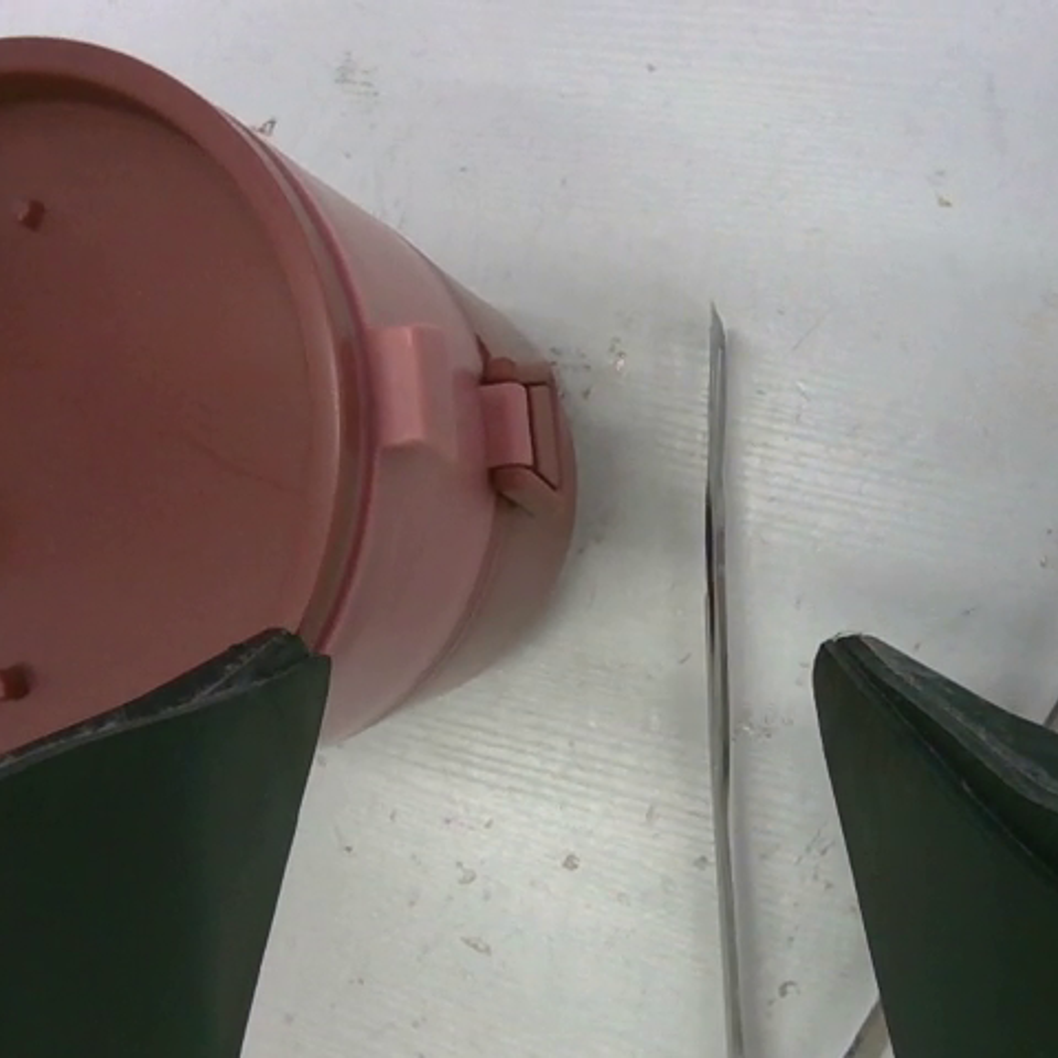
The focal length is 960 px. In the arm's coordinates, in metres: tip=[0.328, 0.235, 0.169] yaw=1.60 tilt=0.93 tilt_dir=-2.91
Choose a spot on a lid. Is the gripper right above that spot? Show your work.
Lid: pixel (29, 479)
Where the gripper would land: (704, 600)
Gap right in the image ≈ -0.103 m
Gap up in the image ≈ 0.028 m
Image right, in the arm's axes = (cos(yaw), sin(yaw)) = (cos(1.60), sin(1.60)) = (-0.029, 1.000)
Image up, in the arm's axes = (-sin(yaw), cos(yaw)) = (-1.000, -0.029)
Move = gap right × image right + gap up × image up = -0.103 × (-0.029, 1.000) + 0.028 × (-1.000, -0.029) = (-0.025, -0.104) m
Target = tip + move = (0.328, 0.235) + (-0.025, -0.104) = (0.303, 0.131) m
Distance to move = √((-0.025)² + (-0.104)²) = 0.107 m
Lined up (within 0.02 m)? 0.107 ≥ 0.02, so no
